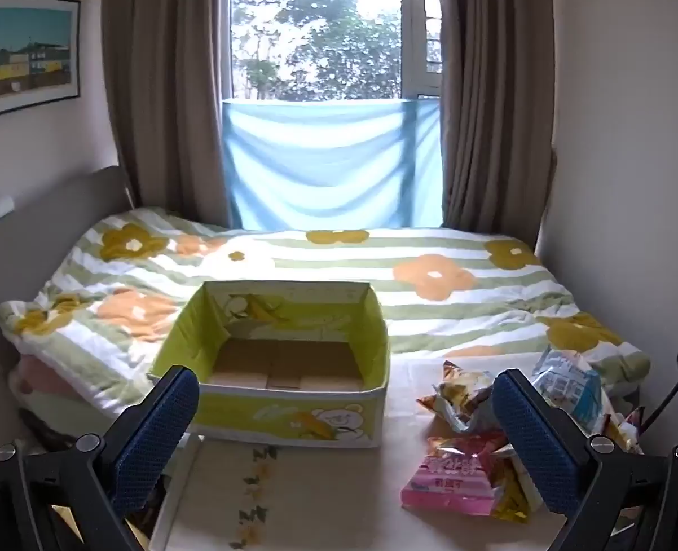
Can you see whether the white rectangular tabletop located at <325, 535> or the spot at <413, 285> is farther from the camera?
The spot at <413, 285>

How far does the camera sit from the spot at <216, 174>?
About 1.577 m

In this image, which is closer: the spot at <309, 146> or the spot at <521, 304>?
The spot at <521, 304>

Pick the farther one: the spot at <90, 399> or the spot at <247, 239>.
The spot at <247, 239>

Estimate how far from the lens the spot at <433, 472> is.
About 0.348 m

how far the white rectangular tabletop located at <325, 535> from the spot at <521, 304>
About 0.948 m

